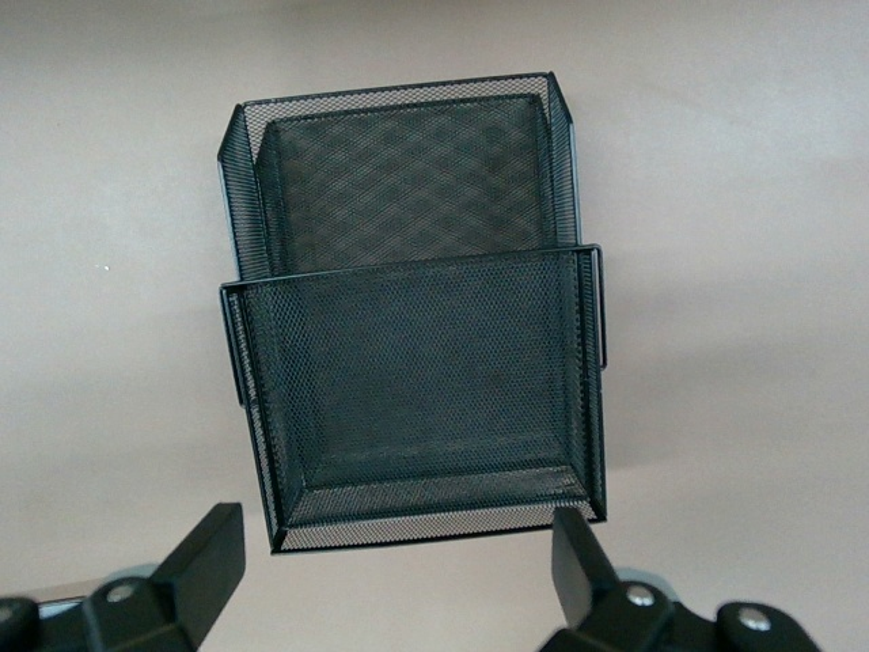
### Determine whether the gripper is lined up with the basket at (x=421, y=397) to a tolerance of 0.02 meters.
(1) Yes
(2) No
2

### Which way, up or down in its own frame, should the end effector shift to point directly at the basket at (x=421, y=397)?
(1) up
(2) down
2

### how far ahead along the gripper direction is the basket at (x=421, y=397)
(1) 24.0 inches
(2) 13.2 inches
2

